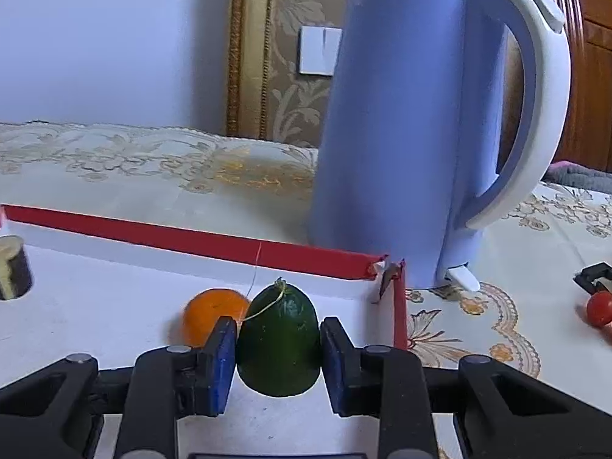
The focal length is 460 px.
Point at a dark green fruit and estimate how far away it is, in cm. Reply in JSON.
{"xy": [277, 350], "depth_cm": 12.5}
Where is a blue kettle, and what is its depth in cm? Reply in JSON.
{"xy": [409, 185], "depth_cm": 30.1}
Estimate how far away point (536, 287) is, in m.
0.338
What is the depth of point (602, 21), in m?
0.761
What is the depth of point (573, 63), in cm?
77.1
